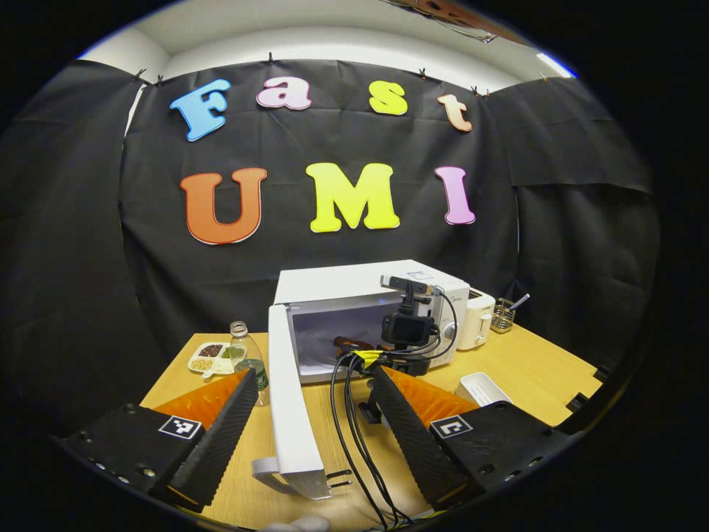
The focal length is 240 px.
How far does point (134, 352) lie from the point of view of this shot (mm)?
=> Point (134, 352) appears at a camera distance of 495mm.
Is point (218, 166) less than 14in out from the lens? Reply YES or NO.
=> NO
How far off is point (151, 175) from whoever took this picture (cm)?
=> Point (151, 175) has a depth from the camera of 53cm.
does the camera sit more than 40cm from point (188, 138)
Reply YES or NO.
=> YES
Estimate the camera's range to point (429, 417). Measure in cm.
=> From the viewpoint of this photo, point (429, 417) is 8cm away.
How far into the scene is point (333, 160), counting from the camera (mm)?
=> In camera coordinates, point (333, 160) has a depth of 778mm.
